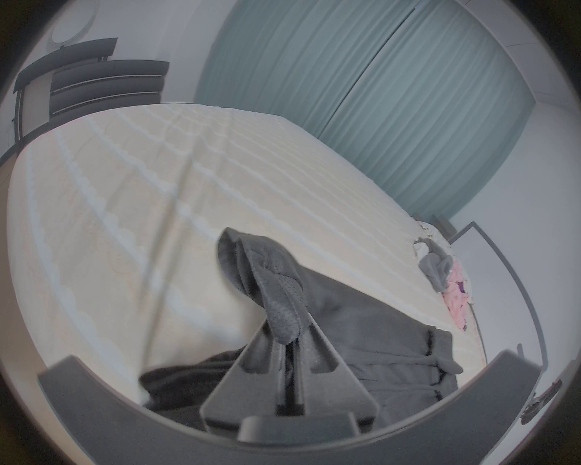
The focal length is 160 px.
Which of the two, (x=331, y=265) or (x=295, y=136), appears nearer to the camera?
(x=331, y=265)

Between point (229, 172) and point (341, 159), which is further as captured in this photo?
point (341, 159)

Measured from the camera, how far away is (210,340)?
0.097 meters

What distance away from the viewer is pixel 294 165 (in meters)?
0.404

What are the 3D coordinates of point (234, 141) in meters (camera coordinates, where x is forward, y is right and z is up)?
(0.332, -0.133, 0.219)

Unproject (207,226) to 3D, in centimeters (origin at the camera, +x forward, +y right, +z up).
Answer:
(16.1, -9.1, 0.6)

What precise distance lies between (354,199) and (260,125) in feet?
1.544

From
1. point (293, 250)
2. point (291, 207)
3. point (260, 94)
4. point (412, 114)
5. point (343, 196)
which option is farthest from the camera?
point (260, 94)

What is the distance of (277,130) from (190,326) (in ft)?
2.453

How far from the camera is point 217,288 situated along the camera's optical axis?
127mm

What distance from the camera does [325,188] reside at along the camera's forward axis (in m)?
0.412

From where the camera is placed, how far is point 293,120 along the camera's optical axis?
1.309 m

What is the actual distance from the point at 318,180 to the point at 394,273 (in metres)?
0.308

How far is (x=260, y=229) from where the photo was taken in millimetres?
199

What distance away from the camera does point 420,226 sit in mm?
1121

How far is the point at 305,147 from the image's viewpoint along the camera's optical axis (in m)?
0.639

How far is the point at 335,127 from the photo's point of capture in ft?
4.070

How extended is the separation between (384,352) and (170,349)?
0.223 m

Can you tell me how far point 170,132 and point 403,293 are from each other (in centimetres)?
58.3

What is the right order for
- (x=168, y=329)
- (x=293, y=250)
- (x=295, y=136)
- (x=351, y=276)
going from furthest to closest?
1. (x=295, y=136)
2. (x=351, y=276)
3. (x=293, y=250)
4. (x=168, y=329)

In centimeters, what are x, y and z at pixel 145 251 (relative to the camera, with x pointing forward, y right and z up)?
(10.8, -12.8, -1.7)

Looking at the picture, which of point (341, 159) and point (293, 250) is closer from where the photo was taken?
point (293, 250)

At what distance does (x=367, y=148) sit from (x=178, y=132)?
4.913ft
